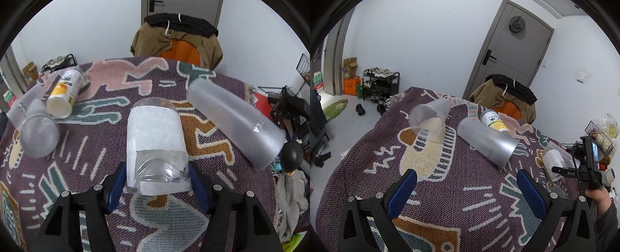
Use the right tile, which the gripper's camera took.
Could you tell me how far apart the brown jacket near (505, 97) and the patterned tablecloth near (465, 193) really are? Give it in centimetres. Return JSON.
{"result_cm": 95.7}

Assess if the brown jacket near (505, 97) is at a larger distance from the camera than the spot at (434, 45). Return JSON.
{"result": false}

Work out how far the patterned tablecloth near (465, 193) is from the camera's viewpoint. Give it in centimetres. Return JSON.
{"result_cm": 20.4}

distance from camera to the spot at (391, 86)? Give it in centimetres. Return JSON.
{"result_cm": 132.3}

Camera-to-spot at (446, 39) range? Give it in centimetres. Return JSON.
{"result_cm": 115.7}

